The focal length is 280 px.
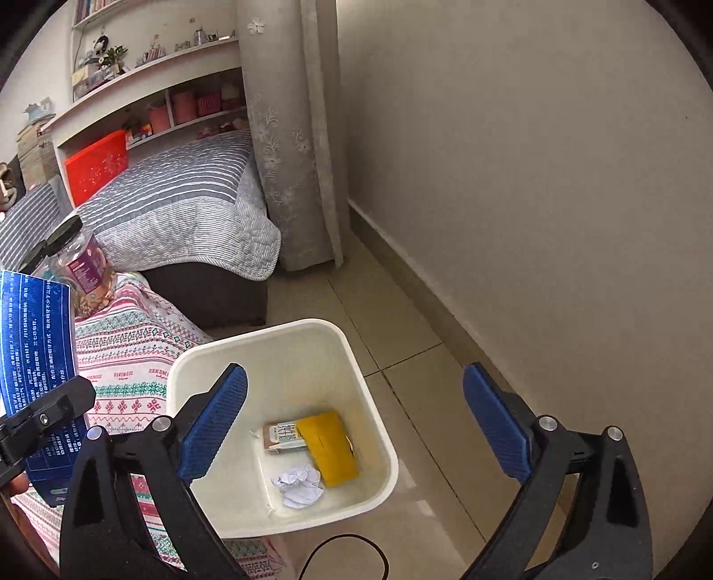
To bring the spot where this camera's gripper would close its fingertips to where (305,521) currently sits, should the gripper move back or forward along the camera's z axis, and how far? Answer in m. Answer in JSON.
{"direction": "forward", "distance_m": 0.038}

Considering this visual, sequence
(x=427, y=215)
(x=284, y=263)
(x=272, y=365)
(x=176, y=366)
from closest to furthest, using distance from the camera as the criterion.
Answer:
(x=176, y=366) → (x=272, y=365) → (x=427, y=215) → (x=284, y=263)

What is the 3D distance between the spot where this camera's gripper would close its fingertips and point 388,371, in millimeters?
467

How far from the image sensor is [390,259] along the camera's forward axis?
29.72 inches

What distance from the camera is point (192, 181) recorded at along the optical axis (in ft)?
1.33

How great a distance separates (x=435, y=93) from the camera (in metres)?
0.39

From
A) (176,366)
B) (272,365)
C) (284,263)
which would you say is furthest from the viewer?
(284,263)

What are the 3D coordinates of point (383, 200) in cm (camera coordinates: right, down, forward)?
(7.3, -24.7, 72.2)

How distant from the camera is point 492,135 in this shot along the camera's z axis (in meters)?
0.33

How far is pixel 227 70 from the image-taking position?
805 mm

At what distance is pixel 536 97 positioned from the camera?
0.760 ft

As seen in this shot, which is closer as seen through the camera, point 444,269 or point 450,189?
point 450,189

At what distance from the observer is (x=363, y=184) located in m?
0.80

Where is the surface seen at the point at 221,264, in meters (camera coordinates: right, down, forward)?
(-0.213, -0.042, 0.394)

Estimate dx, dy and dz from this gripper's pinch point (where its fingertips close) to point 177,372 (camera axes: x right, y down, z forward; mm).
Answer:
(-219, 62, 143)

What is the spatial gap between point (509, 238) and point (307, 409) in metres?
0.44

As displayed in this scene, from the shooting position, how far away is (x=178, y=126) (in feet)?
2.80

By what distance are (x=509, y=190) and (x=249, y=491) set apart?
61.9 cm

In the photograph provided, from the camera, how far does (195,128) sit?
975 mm

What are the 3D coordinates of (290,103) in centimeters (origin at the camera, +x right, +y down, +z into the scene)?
(-13.7, -39.1, 46.3)

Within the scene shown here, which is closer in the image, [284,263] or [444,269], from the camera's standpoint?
[444,269]

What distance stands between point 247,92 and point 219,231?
1.053 feet

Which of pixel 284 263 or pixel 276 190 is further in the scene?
pixel 284 263

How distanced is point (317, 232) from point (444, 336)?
401mm

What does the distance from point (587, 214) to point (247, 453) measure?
63.0 cm

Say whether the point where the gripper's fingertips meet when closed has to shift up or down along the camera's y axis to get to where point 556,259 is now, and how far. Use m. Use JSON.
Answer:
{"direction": "up", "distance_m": 0.080}

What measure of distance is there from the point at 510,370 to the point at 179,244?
64.9 cm
